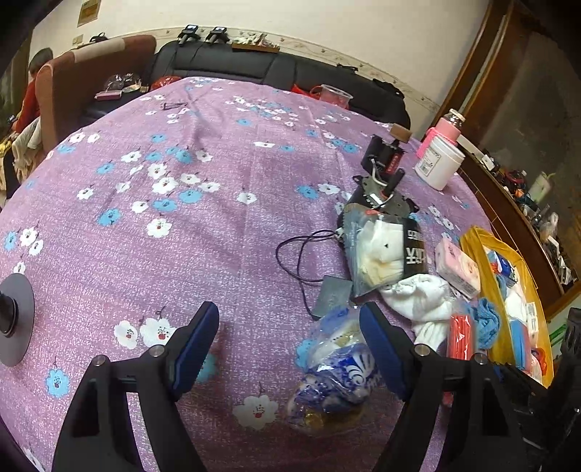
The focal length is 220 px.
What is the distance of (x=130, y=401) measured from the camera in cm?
7.9

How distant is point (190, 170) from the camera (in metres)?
0.213

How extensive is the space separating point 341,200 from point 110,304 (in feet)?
0.809

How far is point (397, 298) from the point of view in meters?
0.161

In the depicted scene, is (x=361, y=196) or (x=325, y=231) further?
(x=325, y=231)

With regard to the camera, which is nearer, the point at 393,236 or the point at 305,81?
the point at 393,236

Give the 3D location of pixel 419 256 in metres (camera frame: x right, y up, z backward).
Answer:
(0.106, -0.010, -0.162)

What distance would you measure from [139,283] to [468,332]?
0.878ft

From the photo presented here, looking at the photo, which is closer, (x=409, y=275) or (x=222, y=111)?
(x=409, y=275)

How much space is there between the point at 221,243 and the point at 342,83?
150.3 cm

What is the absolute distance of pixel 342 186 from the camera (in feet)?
0.900

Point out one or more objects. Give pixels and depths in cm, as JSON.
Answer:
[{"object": "blue-and-white packet", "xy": [337, 370], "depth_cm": 10.6}]

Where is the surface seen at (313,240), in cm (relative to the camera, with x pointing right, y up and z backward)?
(2.1, 0.4, -20.1)

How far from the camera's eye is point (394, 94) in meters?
1.222

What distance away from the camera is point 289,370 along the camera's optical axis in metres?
0.125

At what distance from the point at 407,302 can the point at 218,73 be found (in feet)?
4.961

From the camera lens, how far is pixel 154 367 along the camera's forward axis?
0.060m

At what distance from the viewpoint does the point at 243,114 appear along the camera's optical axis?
1.159 ft
